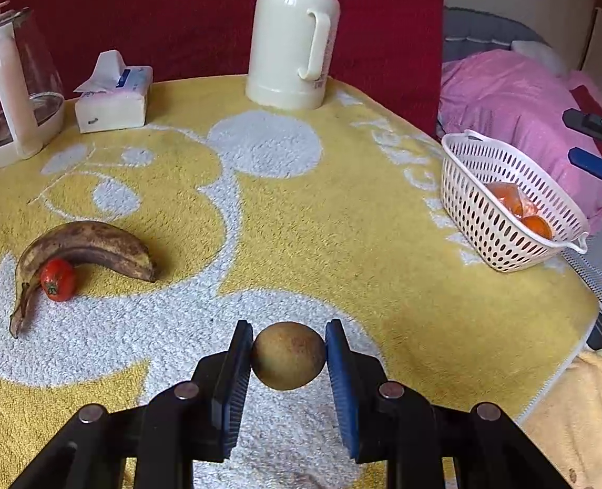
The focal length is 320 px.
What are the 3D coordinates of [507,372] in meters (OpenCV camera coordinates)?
(0.153, 0.094, 0.190)

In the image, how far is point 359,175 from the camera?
0.337 m

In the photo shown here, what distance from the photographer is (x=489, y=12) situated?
126.2 cm

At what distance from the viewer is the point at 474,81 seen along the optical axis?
47.06 inches

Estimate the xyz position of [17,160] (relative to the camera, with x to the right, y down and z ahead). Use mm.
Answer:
(-345, -105, 271)

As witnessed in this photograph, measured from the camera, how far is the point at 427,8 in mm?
938

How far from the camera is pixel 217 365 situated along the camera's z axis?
0.304ft

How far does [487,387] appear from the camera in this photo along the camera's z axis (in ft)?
0.592

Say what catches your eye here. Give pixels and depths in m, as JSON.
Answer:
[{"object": "small round brownish fruit", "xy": [288, 356], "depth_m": 0.107}, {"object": "yellow terry towel", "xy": [345, 226], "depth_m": 0.276}]

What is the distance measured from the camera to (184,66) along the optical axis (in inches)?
30.51

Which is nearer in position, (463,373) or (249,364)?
(249,364)

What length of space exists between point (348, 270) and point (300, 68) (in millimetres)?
303

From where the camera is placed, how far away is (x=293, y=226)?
0.874ft

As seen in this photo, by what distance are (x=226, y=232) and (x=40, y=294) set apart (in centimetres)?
15.6

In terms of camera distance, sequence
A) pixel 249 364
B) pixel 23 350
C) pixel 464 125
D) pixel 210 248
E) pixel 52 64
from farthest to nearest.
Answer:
pixel 464 125
pixel 52 64
pixel 210 248
pixel 23 350
pixel 249 364

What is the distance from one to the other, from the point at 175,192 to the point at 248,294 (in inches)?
4.99

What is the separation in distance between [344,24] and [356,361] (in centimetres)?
109.4

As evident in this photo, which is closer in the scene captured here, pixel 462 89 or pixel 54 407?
pixel 54 407
